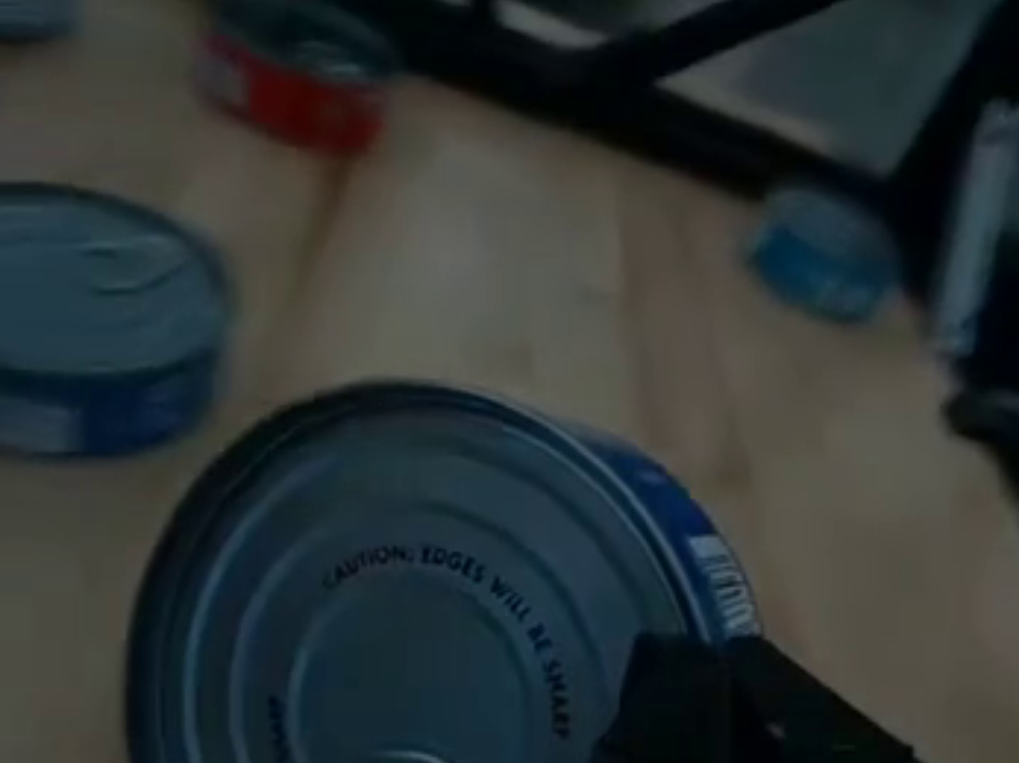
**For the blue-labelled tin at (60,294) and the blue tin at (823,256), which is farther from the camera?**
the blue tin

**Estimate depth: the red can.**
about 390 mm

**What would you say the width of the blue tin at (823,256) is?**
about 78 mm

